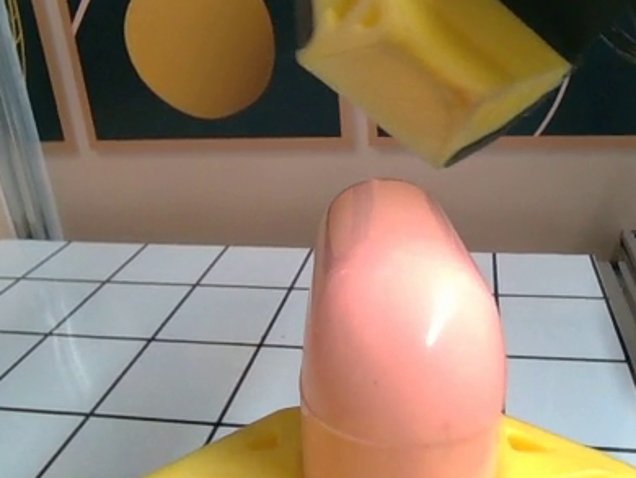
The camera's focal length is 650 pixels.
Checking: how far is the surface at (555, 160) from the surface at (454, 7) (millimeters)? ~636 mm
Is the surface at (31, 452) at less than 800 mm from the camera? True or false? true
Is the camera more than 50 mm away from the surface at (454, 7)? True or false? true
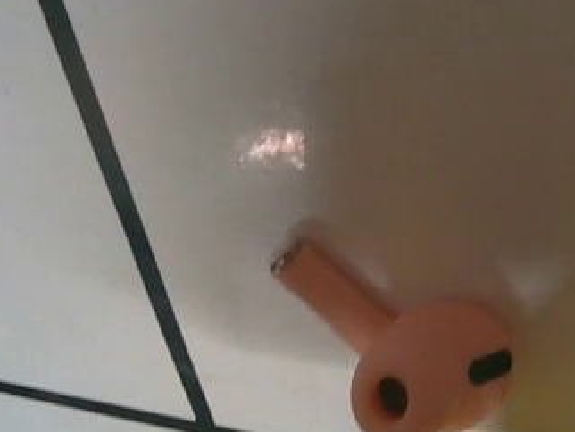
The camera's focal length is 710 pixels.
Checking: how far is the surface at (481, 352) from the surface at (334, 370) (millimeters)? ~27 mm
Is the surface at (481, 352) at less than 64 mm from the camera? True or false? false
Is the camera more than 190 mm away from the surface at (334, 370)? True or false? false
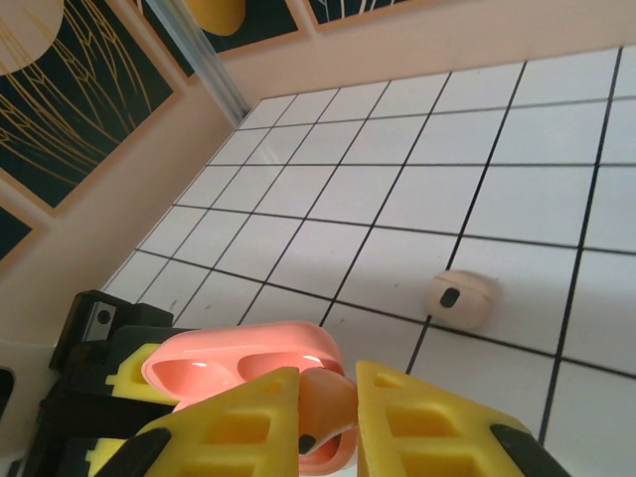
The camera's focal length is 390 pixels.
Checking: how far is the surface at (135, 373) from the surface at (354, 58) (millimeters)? ~619 mm
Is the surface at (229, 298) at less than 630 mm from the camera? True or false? true
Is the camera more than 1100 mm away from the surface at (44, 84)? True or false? false
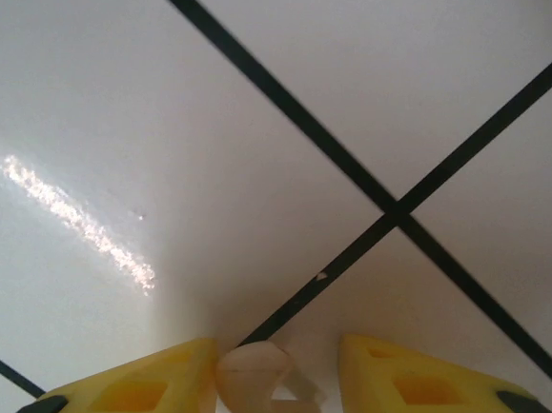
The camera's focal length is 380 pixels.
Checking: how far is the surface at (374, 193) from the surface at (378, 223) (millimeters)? ~7 mm
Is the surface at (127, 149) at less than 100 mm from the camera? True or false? true
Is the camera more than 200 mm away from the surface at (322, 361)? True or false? false
